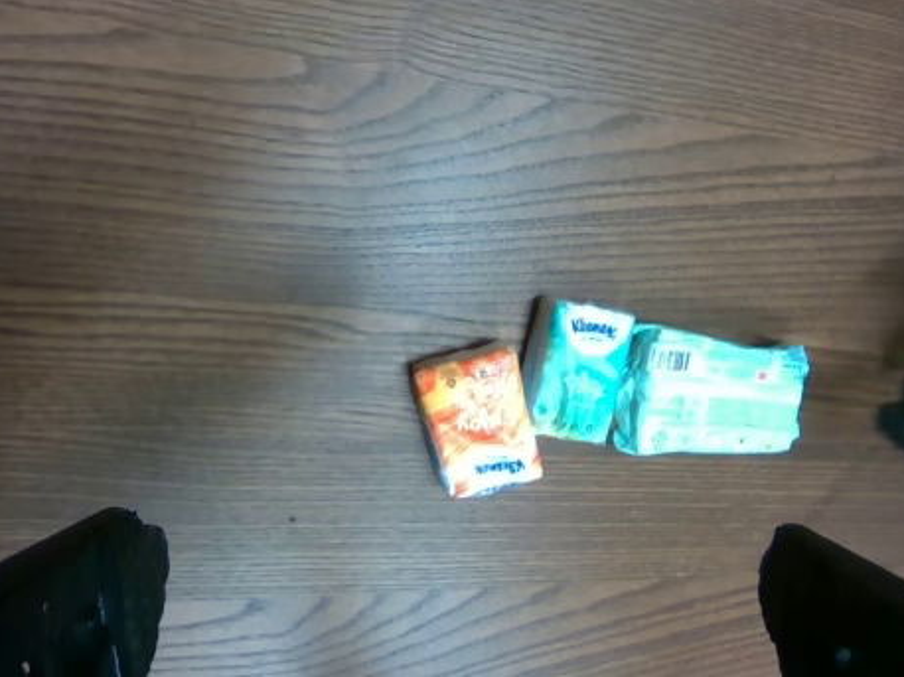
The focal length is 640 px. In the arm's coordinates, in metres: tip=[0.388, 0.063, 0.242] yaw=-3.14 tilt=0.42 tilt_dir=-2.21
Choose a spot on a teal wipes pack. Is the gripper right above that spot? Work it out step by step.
Teal wipes pack: at (581, 332)
Spot straight below the gripper: (334, 329)
Gap right in the image ~ 0.125 m
Gap up in the image ~ -0.001 m
Image right, in the arm's axes = (cos(yaw), sin(yaw)) = (cos(-3.14), sin(-3.14)) = (-1.000, -0.002)
Image up, in the arm's axes = (-sin(yaw), cos(yaw)) = (0.002, -1.000)
Move = gap right * image right + gap up * image up = 0.125 * (-1.000, -0.002) + (-0.001) * (0.002, -1.000) = (-0.125, 0.001) m
Target = tip + move = (0.388, 0.063) + (-0.125, 0.001) = (0.263, 0.064) m
Length of the move = sqrt((-0.125)**2 + 0.001**2) = 0.125 m
Lined up (within 0.02 m)? 0.125 >= 0.02, so no
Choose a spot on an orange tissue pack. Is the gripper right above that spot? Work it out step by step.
Orange tissue pack: at (470, 399)
Spot straight below the gripper: (334, 329)
Gap right in the image ~ 0.066 m
Gap up in the image ~ -0.034 m
Image right, in the arm's axes = (cos(yaw), sin(yaw)) = (cos(-3.14), sin(-3.14)) = (-1.000, -0.002)
Image up, in the arm's axes = (-sin(yaw), cos(yaw)) = (0.002, -1.000)
Move = gap right * image right + gap up * image up = 0.066 * (-1.000, -0.002) + (-0.034) * (0.002, -1.000) = (-0.066, 0.034) m
Target = tip + move = (0.388, 0.063) + (-0.066, 0.034) = (0.322, 0.097) m
Length of the move = sqrt((-0.066)**2 + 0.034**2) = 0.074 m
Lined up (within 0.02 m)? 0.074 >= 0.02, so no
